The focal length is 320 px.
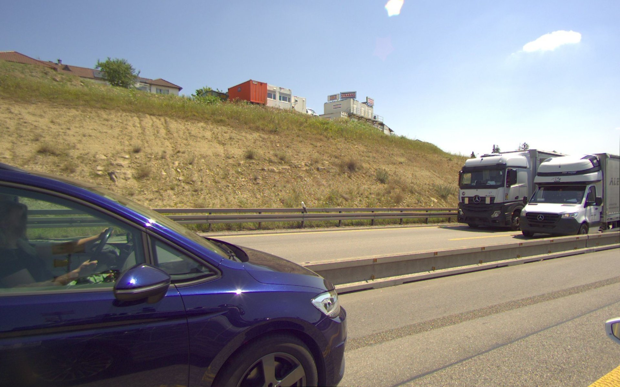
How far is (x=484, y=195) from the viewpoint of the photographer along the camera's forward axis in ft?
52.2

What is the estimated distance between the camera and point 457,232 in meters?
13.3

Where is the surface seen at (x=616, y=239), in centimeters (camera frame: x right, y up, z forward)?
(1045, -143, 1091)

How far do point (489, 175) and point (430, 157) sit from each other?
1673 cm

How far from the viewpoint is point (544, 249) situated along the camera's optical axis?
8255mm

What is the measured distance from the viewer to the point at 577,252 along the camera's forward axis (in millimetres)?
8856

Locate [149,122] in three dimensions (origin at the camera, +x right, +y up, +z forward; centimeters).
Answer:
(-1062, 460, 2079)

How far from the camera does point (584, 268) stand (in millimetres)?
6946

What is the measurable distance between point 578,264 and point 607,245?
4.67 meters

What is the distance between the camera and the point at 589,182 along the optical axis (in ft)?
40.9

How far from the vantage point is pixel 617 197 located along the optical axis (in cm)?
1325

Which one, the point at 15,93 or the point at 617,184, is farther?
the point at 15,93

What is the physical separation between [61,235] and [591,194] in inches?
665

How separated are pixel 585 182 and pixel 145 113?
80.6ft

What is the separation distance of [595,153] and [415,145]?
22372mm

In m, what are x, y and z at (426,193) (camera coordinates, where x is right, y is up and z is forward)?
(9.21, 0.22, 25.65)

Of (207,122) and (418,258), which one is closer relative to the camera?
(418,258)

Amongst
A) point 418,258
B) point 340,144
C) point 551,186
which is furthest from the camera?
point 340,144

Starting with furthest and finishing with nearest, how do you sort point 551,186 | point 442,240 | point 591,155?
point 551,186 > point 591,155 > point 442,240

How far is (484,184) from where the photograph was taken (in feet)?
52.6

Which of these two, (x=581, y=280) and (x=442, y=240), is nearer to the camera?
(x=581, y=280)

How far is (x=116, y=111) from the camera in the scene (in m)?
20.7

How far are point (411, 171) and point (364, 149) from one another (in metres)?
4.66
